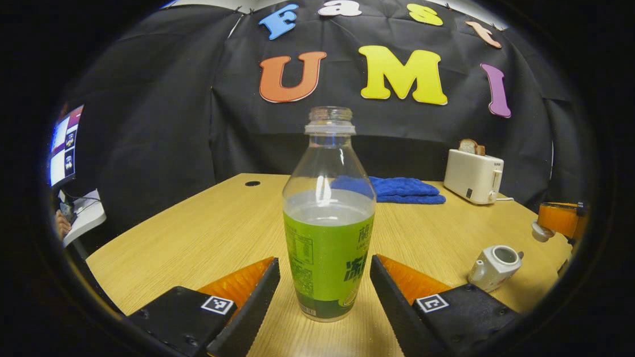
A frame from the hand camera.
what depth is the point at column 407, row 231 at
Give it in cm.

~27.2 centimetres

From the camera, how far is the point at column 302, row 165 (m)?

~0.103 metres

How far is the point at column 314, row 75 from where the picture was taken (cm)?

~57.1 centimetres

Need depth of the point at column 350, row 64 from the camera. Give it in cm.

~53.2 centimetres

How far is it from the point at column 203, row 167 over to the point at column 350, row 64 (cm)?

~74.5 centimetres

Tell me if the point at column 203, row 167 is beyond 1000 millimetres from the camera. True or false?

False

